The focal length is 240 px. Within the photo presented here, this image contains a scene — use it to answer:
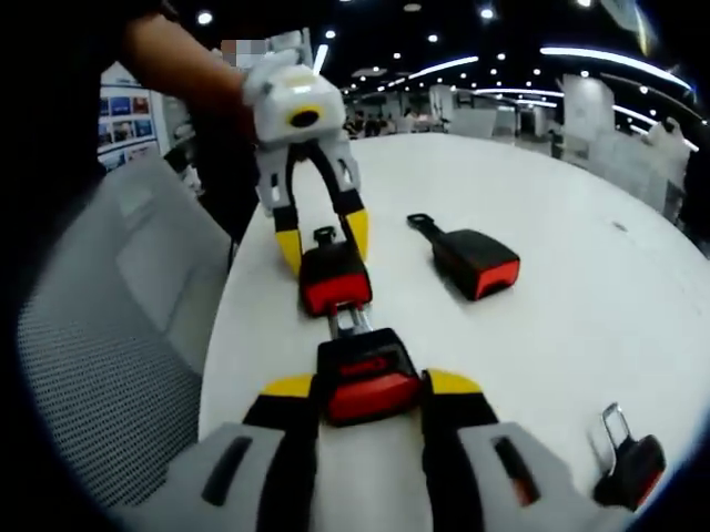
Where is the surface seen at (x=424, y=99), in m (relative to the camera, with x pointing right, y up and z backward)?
(1.500, 4.201, -4.408)

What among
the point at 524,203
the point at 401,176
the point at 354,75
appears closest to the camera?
the point at 524,203

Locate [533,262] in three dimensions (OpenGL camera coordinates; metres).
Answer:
(0.170, 0.010, -0.190)

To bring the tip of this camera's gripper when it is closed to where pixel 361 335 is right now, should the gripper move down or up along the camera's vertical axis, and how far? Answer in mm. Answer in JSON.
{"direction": "up", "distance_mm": 27}

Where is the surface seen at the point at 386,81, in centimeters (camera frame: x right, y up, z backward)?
(59.3, 467.7, -431.7)

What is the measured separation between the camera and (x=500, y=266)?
14.7cm

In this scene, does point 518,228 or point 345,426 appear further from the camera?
point 518,228

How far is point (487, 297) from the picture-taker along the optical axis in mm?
165

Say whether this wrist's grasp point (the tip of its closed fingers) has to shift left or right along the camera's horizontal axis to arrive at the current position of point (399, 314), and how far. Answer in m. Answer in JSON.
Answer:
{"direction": "right", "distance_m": 0.023}

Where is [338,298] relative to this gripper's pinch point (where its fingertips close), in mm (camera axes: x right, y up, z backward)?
(-20, 44, -35)

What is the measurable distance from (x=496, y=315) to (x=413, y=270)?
0.08 m

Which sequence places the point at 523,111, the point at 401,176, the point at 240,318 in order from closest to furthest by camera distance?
the point at 240,318
the point at 401,176
the point at 523,111

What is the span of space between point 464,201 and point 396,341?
0.29m

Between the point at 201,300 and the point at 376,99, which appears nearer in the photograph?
the point at 201,300

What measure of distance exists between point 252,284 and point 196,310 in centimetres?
6.6

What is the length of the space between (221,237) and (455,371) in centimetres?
31.5

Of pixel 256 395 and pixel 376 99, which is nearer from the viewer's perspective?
pixel 256 395

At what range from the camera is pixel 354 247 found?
0.663 feet

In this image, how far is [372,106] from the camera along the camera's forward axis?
4694 millimetres

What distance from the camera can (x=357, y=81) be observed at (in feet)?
14.33

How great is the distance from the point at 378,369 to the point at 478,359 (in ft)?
0.22

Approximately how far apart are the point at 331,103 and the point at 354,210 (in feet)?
0.32

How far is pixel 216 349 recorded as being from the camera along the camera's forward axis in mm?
154

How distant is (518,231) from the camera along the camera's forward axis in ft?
0.78

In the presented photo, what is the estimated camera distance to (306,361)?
5.58 inches

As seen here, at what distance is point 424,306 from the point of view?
0.17 m

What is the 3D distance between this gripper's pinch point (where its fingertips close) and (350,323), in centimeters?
4.1
